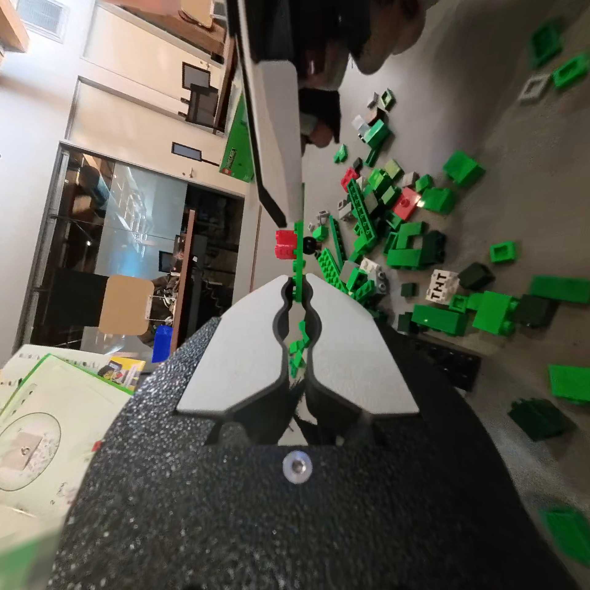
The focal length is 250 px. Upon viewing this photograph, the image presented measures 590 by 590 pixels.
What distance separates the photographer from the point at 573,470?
0.265ft

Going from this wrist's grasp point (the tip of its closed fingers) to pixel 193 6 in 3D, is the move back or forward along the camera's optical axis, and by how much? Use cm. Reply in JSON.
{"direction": "forward", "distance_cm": 168.2}

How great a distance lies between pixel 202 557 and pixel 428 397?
6.0cm

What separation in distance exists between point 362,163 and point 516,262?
147 millimetres

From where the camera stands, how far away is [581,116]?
0.298ft

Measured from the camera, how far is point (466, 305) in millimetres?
115

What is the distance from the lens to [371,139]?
184mm

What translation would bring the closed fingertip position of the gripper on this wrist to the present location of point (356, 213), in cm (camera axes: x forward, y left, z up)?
(4.1, -4.6, 5.1)

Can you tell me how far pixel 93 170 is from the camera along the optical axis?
3.290m

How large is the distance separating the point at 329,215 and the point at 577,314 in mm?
192

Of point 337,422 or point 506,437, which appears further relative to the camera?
point 506,437

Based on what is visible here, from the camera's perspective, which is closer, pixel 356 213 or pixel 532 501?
pixel 532 501

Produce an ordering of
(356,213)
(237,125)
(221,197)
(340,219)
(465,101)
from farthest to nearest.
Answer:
(221,197) > (237,125) > (340,219) > (356,213) > (465,101)

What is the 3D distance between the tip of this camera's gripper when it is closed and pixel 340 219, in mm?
99

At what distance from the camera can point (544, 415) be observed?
79mm

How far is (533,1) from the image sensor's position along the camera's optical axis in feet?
0.360

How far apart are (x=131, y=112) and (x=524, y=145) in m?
4.899

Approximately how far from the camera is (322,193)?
26.5 centimetres

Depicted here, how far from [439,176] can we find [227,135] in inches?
19.56

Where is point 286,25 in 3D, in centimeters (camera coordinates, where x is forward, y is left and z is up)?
(8.4, 0.3, 9.2)

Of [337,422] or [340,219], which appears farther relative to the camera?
[340,219]

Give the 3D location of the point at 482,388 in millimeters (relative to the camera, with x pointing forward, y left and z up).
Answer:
(107, -81, -40)

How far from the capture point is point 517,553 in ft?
0.130

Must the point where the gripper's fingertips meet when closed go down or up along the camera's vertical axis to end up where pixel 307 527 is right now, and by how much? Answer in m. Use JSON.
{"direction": "down", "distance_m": 0.049}

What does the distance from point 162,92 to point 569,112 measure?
200.70 inches

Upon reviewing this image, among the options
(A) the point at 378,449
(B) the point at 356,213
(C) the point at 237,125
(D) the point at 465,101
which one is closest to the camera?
(A) the point at 378,449

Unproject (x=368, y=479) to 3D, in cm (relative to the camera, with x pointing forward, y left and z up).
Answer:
(4.8, -1.4, -3.6)
